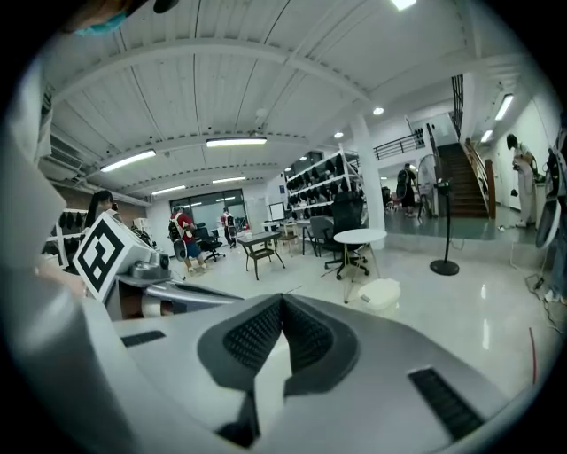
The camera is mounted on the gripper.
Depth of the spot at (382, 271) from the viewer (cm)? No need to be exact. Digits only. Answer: 151
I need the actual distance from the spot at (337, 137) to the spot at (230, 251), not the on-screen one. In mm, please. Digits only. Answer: 8014
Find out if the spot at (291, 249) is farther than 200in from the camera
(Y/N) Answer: N
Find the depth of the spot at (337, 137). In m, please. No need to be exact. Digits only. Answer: 6.57
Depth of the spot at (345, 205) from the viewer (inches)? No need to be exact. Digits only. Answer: 75
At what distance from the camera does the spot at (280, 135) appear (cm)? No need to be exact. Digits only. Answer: 282
